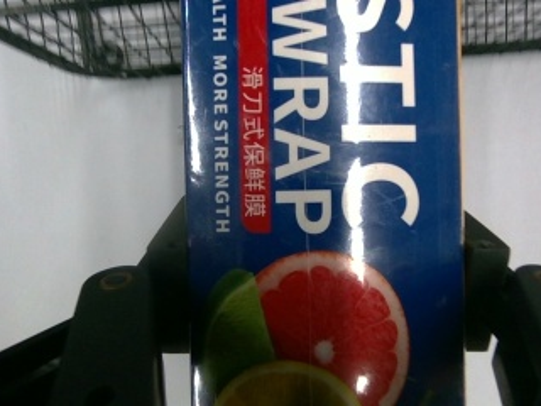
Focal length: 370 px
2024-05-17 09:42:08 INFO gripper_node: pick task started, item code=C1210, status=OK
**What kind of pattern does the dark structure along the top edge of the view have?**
Wire grid or mesh

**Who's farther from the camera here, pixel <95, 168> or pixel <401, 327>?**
Pixel <95, 168>, I'd say.

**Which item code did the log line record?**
C1210

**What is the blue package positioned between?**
The two black gripper fingers

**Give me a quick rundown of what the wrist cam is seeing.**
A blue plastic wrap box with white lettering and citrus fruit pictures fills the middle of the view, with black gripper fingers on either side of it. Behind it is a plain white surface, with a dark wire basket or rack along the top.

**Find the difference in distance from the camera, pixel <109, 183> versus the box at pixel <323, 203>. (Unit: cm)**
Something like 15.6 cm.

